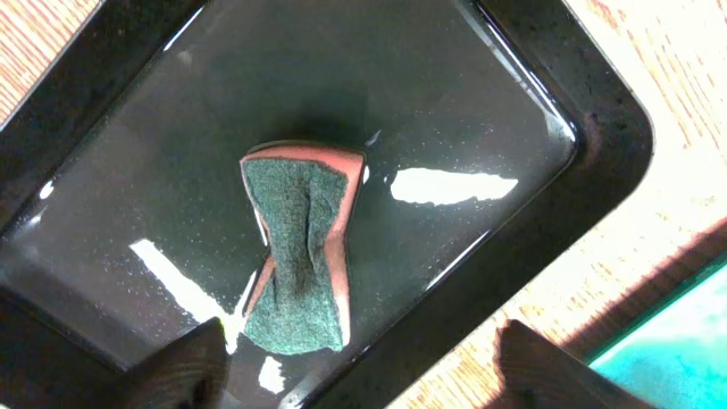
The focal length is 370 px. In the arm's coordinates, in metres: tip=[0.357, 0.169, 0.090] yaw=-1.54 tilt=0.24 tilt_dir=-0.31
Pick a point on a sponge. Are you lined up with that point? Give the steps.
Sponge: pixel (286, 307)
Spot straight below the gripper: (348, 230)
Error right in the picture ≈ -0.028 m
Error up in the picture ≈ -0.022 m
Picture right, in the arm's axes = (cos(yaw), sin(yaw)) = (cos(-1.54), sin(-1.54)) = (0.031, -1.000)
Picture up, in the arm's axes = (-sin(yaw), cos(yaw)) = (1.000, 0.031)
Move = error right * picture right + error up * picture up = -0.028 * (0.031, -1.000) + (-0.022) * (1.000, 0.031) = (-0.023, 0.027) m
Goal = tip + move = (0.357, 0.169) + (-0.023, 0.027) = (0.334, 0.196) m
Length of the move = sqrt((-0.023)^2 + 0.027^2) = 0.035 m
Lined up (within 0.02 m)? 0.035 >= 0.02, so no
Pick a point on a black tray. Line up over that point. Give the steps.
Black tray: pixel (576, 153)
Spot straight below the gripper: (348, 230)
Error right in the picture ≈ 0.109 m
Error up in the picture ≈ 0.039 m
Picture right, in the arm's axes = (cos(yaw), sin(yaw)) = (cos(-1.54), sin(-1.54)) = (0.031, -1.000)
Picture up, in the arm's axes = (-sin(yaw), cos(yaw)) = (1.000, 0.031)
Move = error right * picture right + error up * picture up = 0.109 * (0.031, -1.000) + 0.039 * (1.000, 0.031) = (0.042, -0.108) m
Goal = tip + move = (0.357, 0.169) + (0.042, -0.108) = (0.399, 0.061) m
Length of the move = sqrt(0.042^2 + (-0.108)^2) = 0.116 m
Lined up before moving (within 0.02 m)? 0.116 >= 0.02, so no
